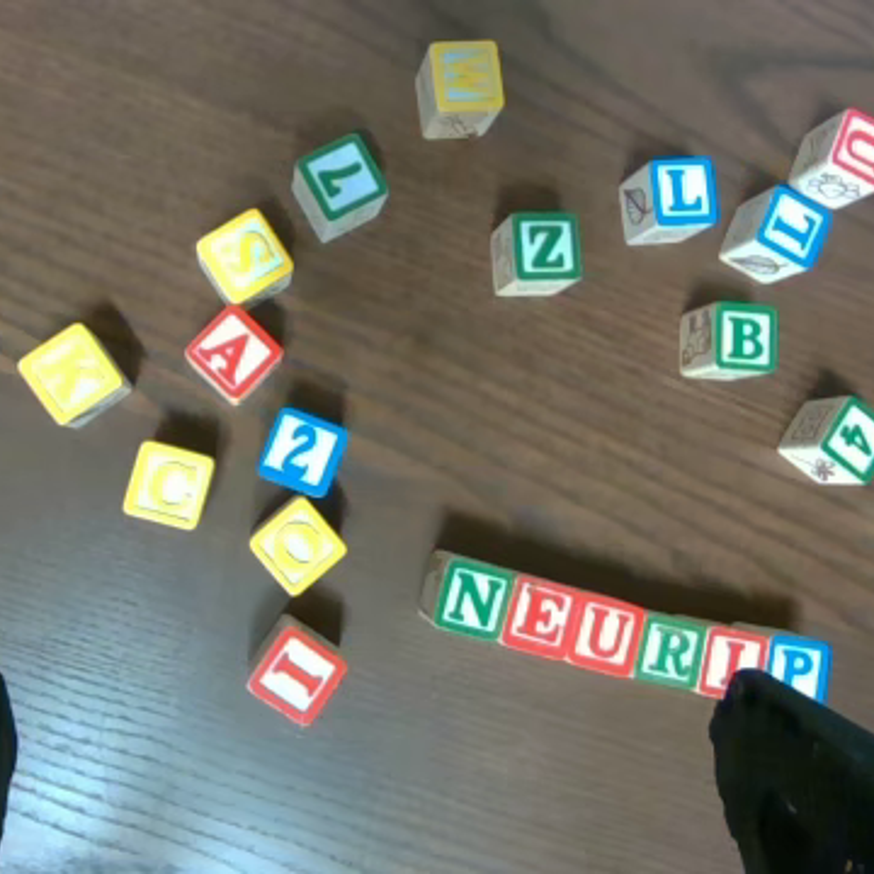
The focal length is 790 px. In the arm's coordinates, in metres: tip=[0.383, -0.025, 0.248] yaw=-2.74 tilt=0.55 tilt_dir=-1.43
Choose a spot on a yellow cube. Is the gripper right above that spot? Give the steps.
Yellow cube: at (294, 545)
Spot straight below the gripper: (263, 560)
Offset right in the image ~ 0.012 m
Offset up in the image ~ 0.006 m
Image right, in the arm's axes = (cos(yaw), sin(yaw)) = (cos(-2.74), sin(-2.74)) = (-0.920, -0.391)
Image up, in the arm's axes = (-sin(yaw), cos(yaw)) = (0.391, -0.920)
Move = offset right * image right + offset up * image up = 0.012 * (-0.920, -0.391) + 0.006 * (0.391, -0.920) = (-0.009, -0.010) m
Goal = tip + move = (0.383, -0.025) + (-0.009, -0.010) = (0.374, -0.035) m
Length of the move = sqrt((-0.009)**2 + (-0.010)**2) = 0.013 m
Lined up (within 0.02 m)? 0.013 < 0.02, so yes
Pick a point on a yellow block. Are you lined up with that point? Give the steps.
Yellow block: at (171, 474)
Spot straight below the gripper: (263, 560)
Offset right in the image ~ -0.037 m
Offset up in the image ~ 0.033 m
Image right, in the arm's axes = (cos(yaw), sin(yaw)) = (cos(-2.74), sin(-2.74)) = (-0.920, -0.391)
Image up, in the arm's axes = (-sin(yaw), cos(yaw)) = (0.391, -0.920)
Move = offset right * image right + offset up * image up = -0.037 * (-0.920, -0.391) + 0.033 * (0.391, -0.920) = (0.047, -0.016) m
Goal = tip + move = (0.383, -0.025) + (0.047, -0.016) = (0.430, -0.041) m
Length of the move = sqrt(0.047**2 + (-0.016)**2) = 0.050 m
Lined up (within 0.02 m)? 0.050 >= 0.02, so no
